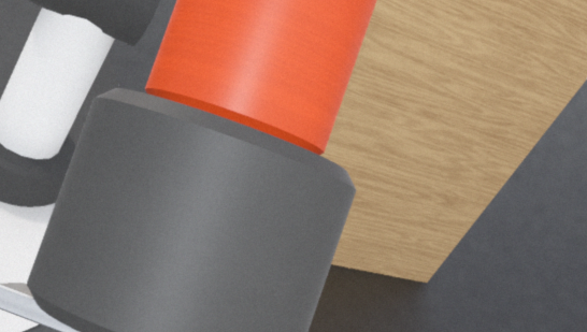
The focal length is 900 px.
Distance of point (62, 227) from the lens? 21.7 centimeters
distance from camera to point (67, 47)? 63.5 centimeters
depth from camera for point (120, 51) 255.8 centimeters
At what distance from the camera does point (535, 309) appear? 260.8 centimeters
What depth would a depth sensor at the camera report for point (47, 37)? 63.5 centimeters
What distance separates point (43, 162) from the camera? 68.3 centimeters
Tell me the distance from the viewpoint to point (76, 98). 66.6 centimeters
